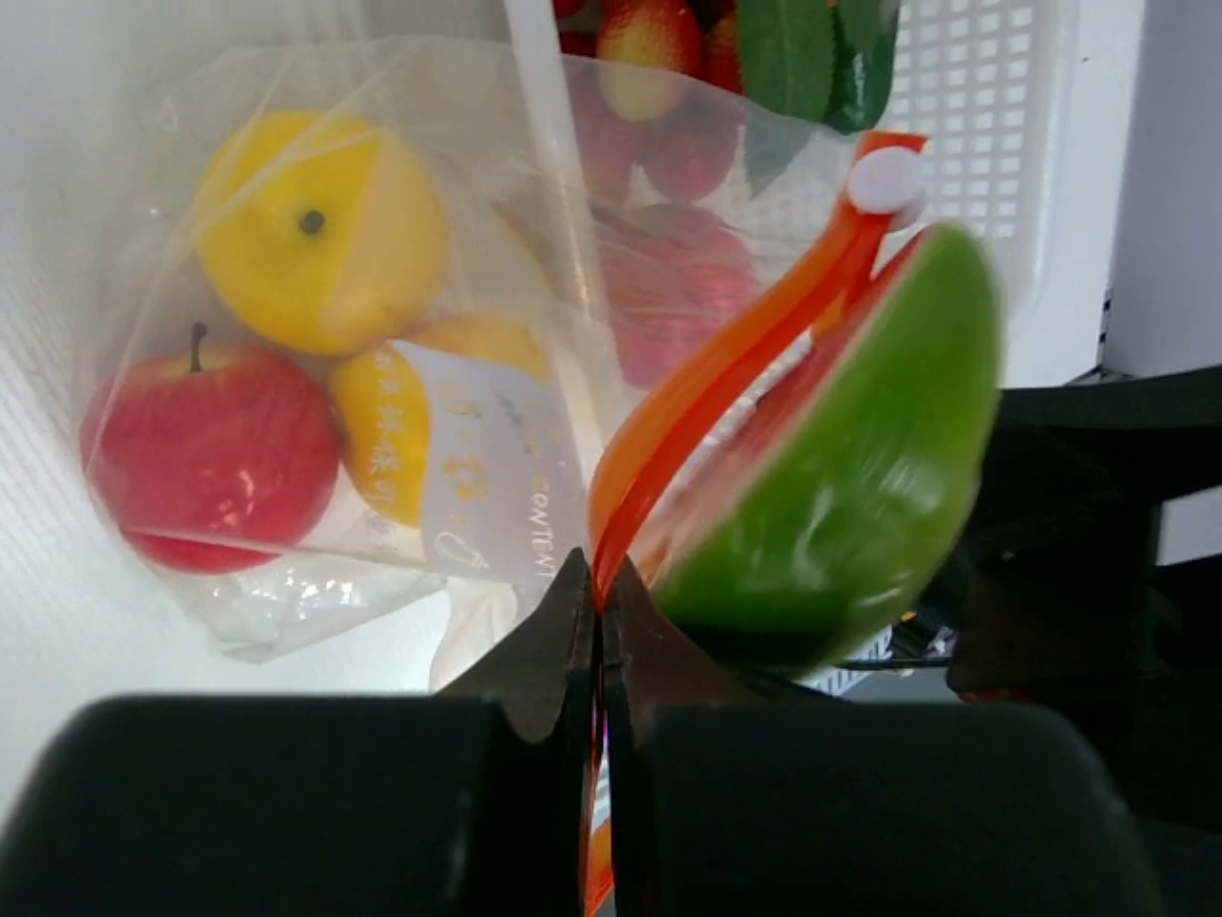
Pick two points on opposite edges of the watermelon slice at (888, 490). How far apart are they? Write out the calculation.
True span ≈ 4.0 cm
Opposite edges: (777, 387), (949, 547)
Span in pixels = √((949 - 777)² + (547 - 387)²) = 235 px
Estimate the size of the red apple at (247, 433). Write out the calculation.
True span ≈ 8.0 cm
Opposite edges: (114, 520), (320, 387)
Span in pixels = √((320 - 114)² + (520 - 387)²) = 245 px
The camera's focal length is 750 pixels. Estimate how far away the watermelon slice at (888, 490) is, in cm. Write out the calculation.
Depth = focal length × true span / span in pixels = 750 × 4.0 / 235 = 12.8 cm
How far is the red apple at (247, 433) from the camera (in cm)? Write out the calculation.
Depth = focal length × true span / span in pixels = 750 × 8.0 / 245 = 24.5 cm
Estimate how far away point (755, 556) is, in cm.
12.4
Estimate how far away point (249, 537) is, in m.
0.248
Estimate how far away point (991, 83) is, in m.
0.343
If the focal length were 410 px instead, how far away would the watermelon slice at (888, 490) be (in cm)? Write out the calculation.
Depth = focal length × true span / span in pixels = 410 × 4.0 / 235 = 7.0 cm
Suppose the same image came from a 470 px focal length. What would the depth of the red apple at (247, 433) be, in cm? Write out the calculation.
Depth = focal length × true span / span in pixels = 470 × 8.0 / 245 = 15.3 cm
